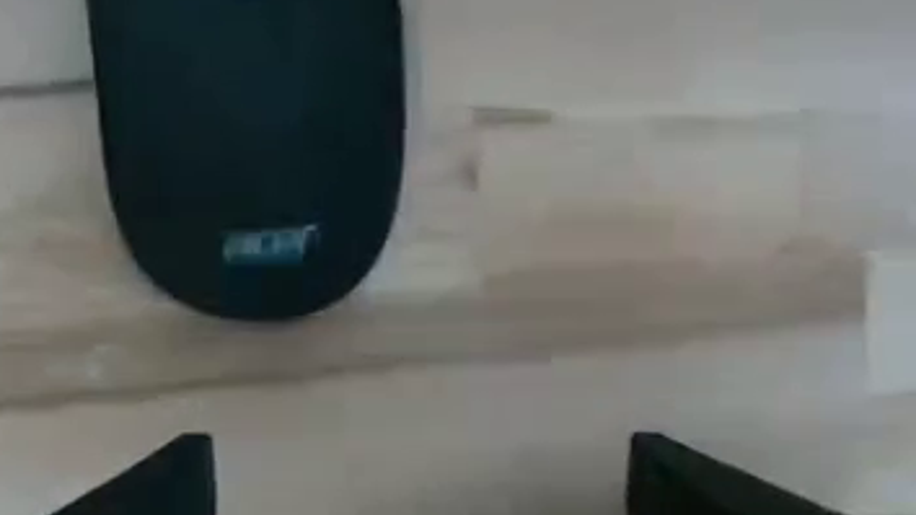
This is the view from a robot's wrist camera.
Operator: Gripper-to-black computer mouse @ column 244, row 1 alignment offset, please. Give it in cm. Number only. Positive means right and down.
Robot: [-3.1, -6.1]
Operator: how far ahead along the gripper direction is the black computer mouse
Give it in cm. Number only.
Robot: 7.5
